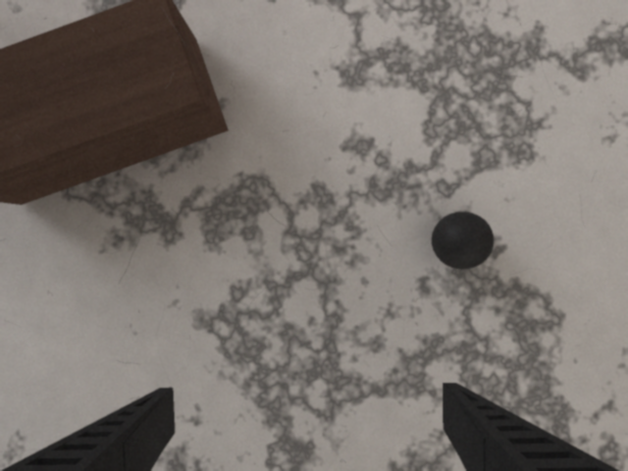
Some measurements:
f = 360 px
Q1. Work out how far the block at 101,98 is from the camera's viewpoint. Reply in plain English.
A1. That's 5.8 in.

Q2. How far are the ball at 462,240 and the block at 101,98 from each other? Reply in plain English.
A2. 6.4 in

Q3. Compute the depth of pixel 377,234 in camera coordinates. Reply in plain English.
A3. Looks like 7.3 in.

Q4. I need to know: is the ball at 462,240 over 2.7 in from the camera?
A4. yes

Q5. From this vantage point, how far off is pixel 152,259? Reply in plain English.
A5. I'd say 7.4 in.

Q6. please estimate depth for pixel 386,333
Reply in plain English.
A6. 7.2 in.

